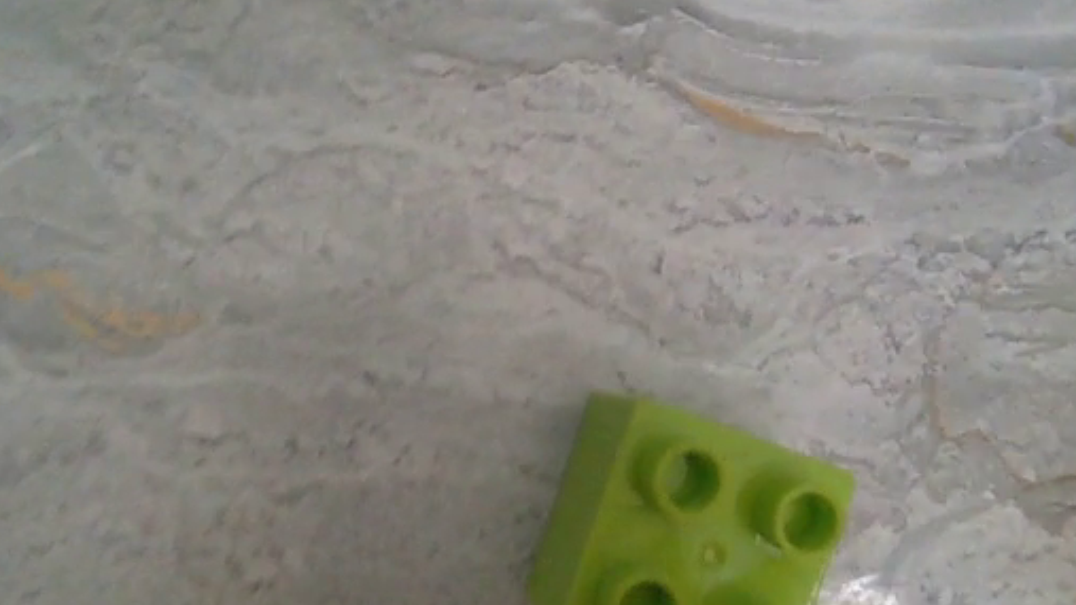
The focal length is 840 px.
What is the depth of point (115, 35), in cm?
11.0
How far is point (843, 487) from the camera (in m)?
0.105
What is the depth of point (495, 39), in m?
0.118
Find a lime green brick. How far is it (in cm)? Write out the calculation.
Pixel: (686, 525)
Edge pixels: (555, 502), (818, 591)
Apparent size = √((818 - 555)² + (591 - 502)²) = 278 px
Physical size ≈ 3.6 cm
Depth = focal length × physical size / apparent size = 840 × 3.6 / 278 = 10.9 cm
